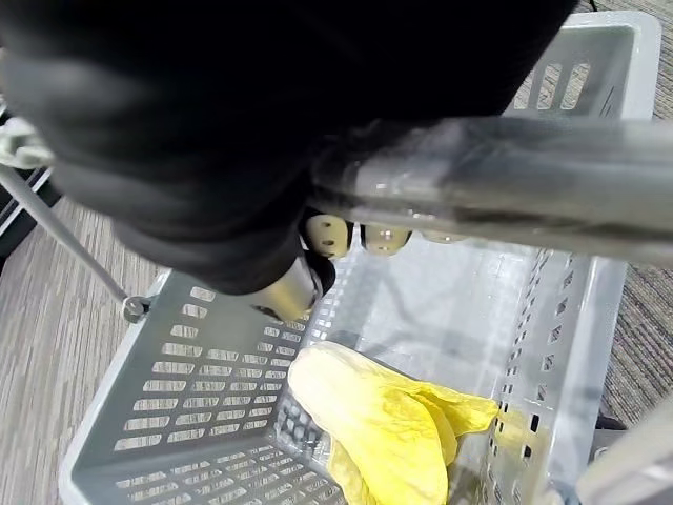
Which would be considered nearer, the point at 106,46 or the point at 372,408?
the point at 106,46

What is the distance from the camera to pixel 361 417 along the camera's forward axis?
28.1 centimetres

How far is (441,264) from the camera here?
35.2 cm

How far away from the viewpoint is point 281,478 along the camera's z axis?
0.960 ft

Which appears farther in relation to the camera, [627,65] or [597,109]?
[597,109]

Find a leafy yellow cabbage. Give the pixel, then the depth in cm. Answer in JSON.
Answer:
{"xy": [370, 423], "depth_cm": 27.6}

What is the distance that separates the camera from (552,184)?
4.8cm

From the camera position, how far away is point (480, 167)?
53mm

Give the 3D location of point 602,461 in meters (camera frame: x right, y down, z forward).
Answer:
(0.080, 0.058, 0.092)

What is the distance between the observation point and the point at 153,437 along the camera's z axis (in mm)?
258

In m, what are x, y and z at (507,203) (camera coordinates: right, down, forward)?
(0.029, -0.010, 0.052)

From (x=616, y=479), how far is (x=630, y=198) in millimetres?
90

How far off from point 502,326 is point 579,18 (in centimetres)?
24.4

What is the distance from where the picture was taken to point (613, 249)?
0.049 m

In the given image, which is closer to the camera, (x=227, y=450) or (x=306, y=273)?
(x=306, y=273)

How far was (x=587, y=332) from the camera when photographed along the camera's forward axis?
0.421 ft

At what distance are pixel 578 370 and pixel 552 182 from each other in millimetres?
113

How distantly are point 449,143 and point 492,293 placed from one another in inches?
12.27
